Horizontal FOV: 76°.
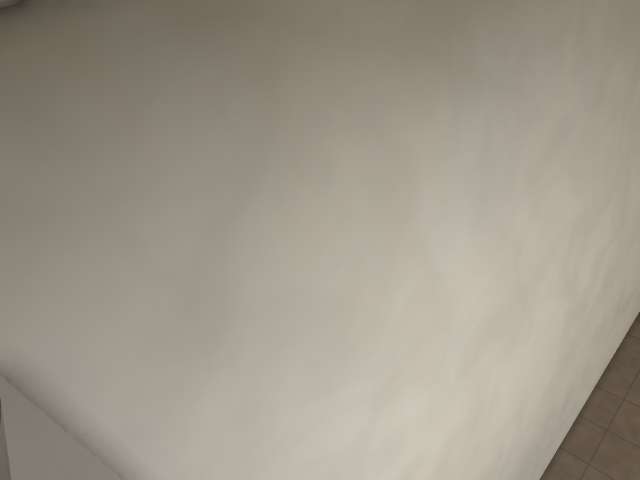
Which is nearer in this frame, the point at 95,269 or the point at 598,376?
the point at 95,269

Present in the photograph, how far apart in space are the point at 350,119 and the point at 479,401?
1.328 metres

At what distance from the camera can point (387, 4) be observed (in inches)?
29.70

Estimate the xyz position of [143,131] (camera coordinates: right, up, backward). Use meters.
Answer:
(-0.235, 0.145, -0.541)

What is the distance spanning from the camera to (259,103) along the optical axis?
0.640 m

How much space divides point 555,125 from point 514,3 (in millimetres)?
509

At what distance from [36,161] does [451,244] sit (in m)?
0.970

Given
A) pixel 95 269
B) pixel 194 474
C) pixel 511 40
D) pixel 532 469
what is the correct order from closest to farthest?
pixel 95 269 < pixel 194 474 < pixel 511 40 < pixel 532 469

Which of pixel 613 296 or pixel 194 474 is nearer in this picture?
pixel 194 474

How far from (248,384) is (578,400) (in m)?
2.921

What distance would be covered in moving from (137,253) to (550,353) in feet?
7.000

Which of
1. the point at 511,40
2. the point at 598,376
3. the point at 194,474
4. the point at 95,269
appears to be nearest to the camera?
the point at 95,269

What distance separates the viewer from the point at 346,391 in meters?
1.001

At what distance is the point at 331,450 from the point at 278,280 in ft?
1.767

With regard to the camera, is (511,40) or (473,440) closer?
(511,40)

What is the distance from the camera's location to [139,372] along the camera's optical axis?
63.1cm

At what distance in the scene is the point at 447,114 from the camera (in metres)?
0.964

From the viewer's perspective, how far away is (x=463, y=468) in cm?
168.8

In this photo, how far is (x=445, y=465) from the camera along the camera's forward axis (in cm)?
155.1

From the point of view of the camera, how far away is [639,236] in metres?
2.668

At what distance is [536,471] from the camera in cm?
256.6

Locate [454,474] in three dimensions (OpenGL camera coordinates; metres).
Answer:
(0.543, -0.947, -1.639)

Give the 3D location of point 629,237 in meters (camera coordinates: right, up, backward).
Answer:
(1.901, 0.015, -2.494)
